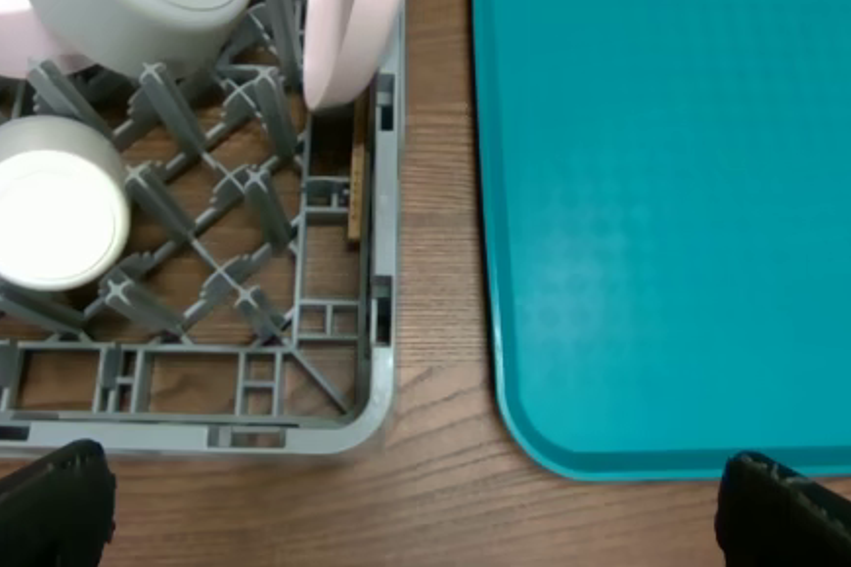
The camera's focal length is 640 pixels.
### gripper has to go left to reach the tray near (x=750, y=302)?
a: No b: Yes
a: No

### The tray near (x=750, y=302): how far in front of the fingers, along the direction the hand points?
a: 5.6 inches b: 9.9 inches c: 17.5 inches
b: 9.9 inches

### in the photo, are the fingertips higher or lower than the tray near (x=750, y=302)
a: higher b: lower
b: lower

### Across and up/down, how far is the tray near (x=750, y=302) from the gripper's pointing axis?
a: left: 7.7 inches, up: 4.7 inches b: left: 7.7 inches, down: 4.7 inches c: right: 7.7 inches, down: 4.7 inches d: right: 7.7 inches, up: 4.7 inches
c: right: 7.7 inches, down: 4.7 inches

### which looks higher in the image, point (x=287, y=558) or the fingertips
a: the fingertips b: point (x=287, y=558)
a: the fingertips

